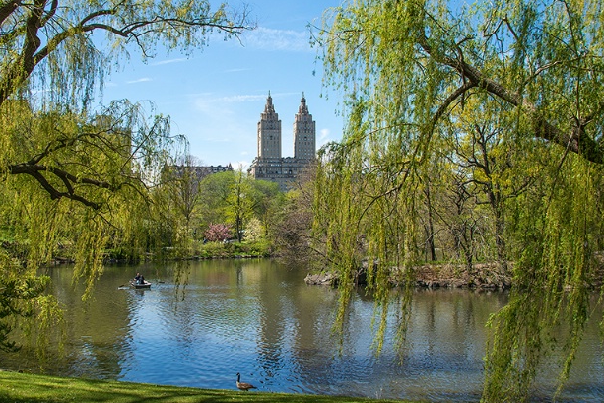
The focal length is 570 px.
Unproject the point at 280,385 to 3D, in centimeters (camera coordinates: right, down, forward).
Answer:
(-49, 412, 1278)

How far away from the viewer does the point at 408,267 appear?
320 inches

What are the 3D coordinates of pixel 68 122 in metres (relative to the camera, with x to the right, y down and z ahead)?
(-3.90, -1.31, 9.23)

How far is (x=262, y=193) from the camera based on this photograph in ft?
251

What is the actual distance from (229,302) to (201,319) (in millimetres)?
3670

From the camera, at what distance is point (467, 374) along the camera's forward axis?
13510mm

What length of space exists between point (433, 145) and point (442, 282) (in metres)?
22.9

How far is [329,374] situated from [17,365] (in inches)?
294

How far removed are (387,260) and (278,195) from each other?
64872mm

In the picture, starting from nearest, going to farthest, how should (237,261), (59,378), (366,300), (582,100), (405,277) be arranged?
(582,100)
(405,277)
(59,378)
(366,300)
(237,261)

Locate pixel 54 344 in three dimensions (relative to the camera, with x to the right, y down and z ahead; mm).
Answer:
(-6936, 4009, 15639)

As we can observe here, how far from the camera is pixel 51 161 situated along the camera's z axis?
8.54 m

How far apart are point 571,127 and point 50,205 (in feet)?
27.9

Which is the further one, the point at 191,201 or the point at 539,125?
the point at 191,201

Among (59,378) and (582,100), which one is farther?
(59,378)

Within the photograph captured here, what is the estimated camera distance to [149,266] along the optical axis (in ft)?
135

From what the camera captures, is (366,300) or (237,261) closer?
(366,300)

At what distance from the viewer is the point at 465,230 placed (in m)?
24.9

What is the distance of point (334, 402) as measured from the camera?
8.41 metres

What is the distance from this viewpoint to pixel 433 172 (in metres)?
8.39

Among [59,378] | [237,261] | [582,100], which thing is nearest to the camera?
[582,100]

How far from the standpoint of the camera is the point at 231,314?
21437 mm

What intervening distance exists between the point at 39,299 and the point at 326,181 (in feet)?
17.5
